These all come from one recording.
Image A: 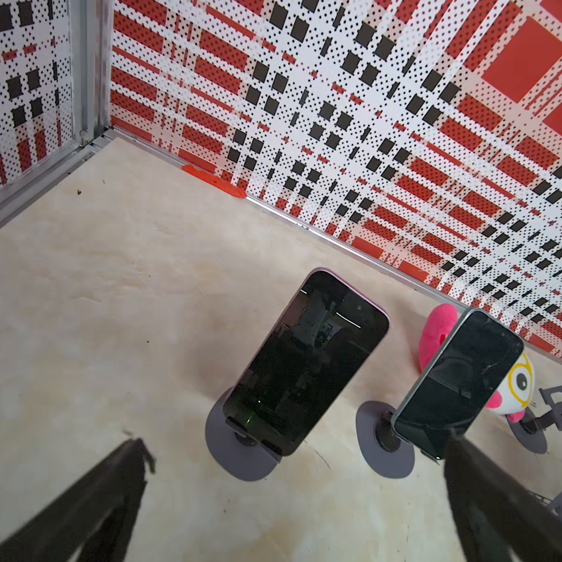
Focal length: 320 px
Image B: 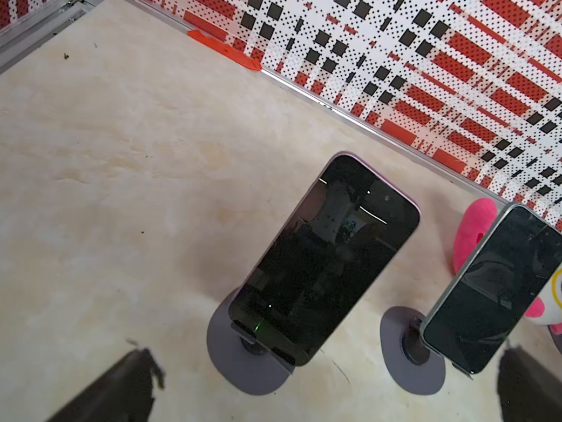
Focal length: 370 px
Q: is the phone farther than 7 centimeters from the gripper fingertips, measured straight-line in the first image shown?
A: yes
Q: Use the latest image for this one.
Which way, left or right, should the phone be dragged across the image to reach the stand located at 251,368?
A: left
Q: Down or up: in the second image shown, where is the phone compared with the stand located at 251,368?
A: up
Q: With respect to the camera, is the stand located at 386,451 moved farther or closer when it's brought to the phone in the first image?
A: closer
